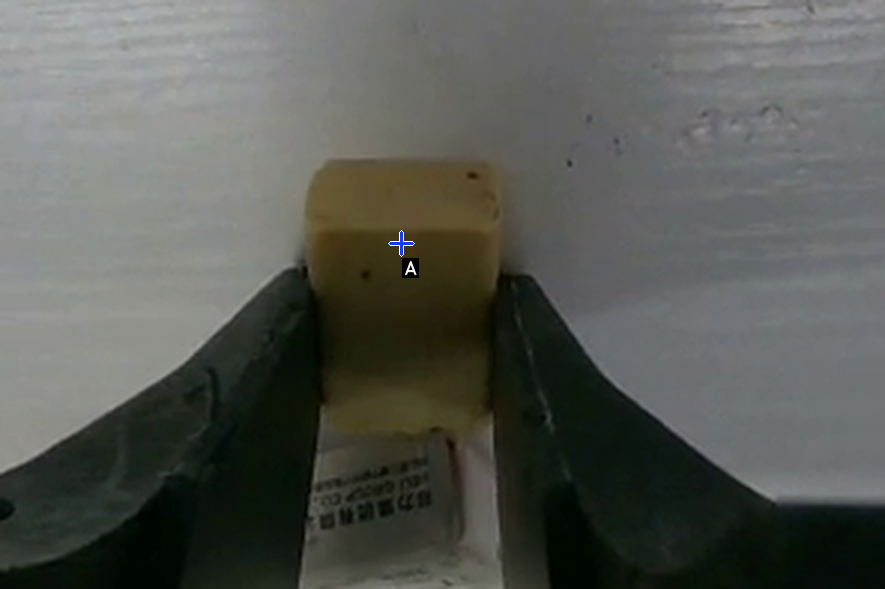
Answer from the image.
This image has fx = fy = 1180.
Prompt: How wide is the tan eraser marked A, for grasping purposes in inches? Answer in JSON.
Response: {"value_in": 0.8}

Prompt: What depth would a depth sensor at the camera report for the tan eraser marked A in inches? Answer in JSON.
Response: {"value_in": 5.1}

